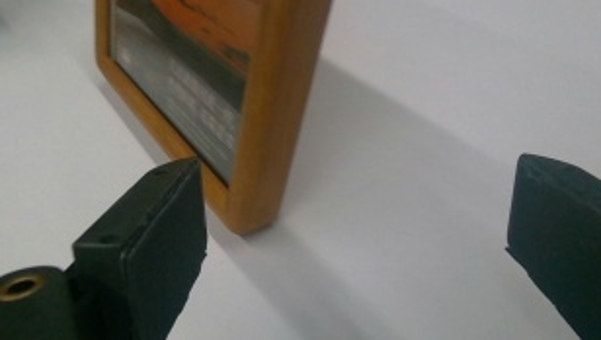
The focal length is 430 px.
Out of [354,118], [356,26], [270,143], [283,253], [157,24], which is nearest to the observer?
[270,143]

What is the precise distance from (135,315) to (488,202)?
160 millimetres

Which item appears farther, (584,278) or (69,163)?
(69,163)

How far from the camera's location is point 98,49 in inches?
10.02

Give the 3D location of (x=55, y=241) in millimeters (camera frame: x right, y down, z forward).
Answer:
(-110, 32, 197)

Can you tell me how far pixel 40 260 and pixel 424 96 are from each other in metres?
0.204

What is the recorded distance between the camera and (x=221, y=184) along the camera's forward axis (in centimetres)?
18.0

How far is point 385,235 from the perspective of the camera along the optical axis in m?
0.180

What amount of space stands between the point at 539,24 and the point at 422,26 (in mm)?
76

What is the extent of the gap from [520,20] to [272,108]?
0.702 feet

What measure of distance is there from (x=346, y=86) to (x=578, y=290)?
187mm

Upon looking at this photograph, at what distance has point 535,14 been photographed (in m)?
0.275

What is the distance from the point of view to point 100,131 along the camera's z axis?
0.243 metres

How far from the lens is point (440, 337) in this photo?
0.151 meters

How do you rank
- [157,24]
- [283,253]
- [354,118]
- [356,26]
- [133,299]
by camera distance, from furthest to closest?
[356,26] → [354,118] → [157,24] → [283,253] → [133,299]

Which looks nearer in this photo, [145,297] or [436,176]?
[145,297]

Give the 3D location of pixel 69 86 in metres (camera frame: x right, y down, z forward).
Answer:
(-0.147, -0.053, 0.274)

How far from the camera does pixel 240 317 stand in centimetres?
16.5

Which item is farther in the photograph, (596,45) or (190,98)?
(596,45)

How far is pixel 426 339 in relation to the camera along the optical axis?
15.1cm

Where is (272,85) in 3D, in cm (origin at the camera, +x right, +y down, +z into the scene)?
(-1.0, -2.9, 14.5)

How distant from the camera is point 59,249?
19.3 cm

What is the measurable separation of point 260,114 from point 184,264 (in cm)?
7.6
